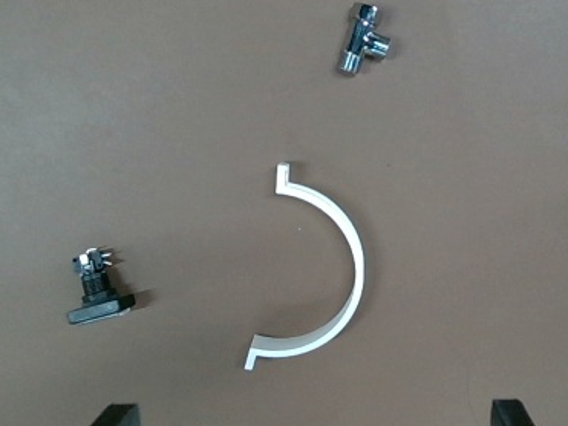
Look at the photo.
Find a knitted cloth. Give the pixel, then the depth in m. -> no knitted cloth in view
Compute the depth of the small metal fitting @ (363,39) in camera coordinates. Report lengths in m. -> 0.496 m
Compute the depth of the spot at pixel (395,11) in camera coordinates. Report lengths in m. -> 0.498 m
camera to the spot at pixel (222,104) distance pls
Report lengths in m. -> 0.535 m
